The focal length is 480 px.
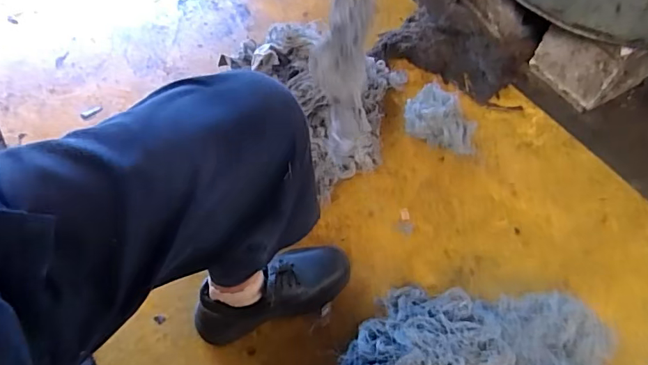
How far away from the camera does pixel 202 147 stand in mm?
396

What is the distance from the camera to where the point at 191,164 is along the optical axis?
0.40m

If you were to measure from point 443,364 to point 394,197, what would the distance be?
35.7cm

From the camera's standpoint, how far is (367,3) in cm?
64.1

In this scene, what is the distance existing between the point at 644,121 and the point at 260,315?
89.0 centimetres

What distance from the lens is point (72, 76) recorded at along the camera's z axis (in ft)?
3.48

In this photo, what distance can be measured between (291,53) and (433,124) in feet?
1.05

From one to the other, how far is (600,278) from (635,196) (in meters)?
0.21

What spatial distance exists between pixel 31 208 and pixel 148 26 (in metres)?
0.90

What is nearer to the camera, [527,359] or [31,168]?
[31,168]

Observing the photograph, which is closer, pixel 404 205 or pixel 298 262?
pixel 298 262

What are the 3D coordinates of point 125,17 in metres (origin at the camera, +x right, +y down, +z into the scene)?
(-0.491, -0.408, 1.183)

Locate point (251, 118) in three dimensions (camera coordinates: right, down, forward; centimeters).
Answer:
(-6.0, -5.4, 40.1)

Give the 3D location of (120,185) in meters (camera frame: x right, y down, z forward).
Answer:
(-0.165, 0.003, 0.389)

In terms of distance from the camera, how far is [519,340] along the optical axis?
0.75m

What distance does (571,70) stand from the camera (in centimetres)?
105.4

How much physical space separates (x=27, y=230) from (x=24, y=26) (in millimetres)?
984

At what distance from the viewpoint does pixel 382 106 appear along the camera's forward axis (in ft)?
3.43

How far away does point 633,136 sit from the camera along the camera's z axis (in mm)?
1018

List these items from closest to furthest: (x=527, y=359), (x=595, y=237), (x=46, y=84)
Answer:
(x=527, y=359) < (x=595, y=237) < (x=46, y=84)

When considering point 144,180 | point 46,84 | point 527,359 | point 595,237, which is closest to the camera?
point 144,180

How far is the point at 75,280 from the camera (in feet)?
1.27

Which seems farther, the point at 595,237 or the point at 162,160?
the point at 595,237
